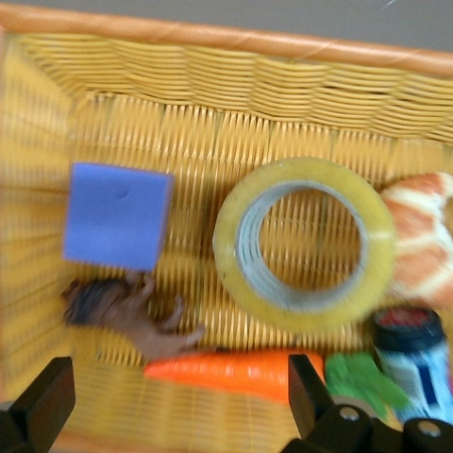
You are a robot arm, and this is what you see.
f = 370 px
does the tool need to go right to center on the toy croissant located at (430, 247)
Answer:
Yes
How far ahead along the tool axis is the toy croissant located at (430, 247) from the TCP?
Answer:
The toy croissant located at (430, 247) lies ahead of the gripper tips, along the gripper axis, by 8.9 cm.
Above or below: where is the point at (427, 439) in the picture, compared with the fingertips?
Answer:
The point at (427, 439) appears below the fingertips in the picture.
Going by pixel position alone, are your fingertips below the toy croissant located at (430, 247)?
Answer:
Yes.
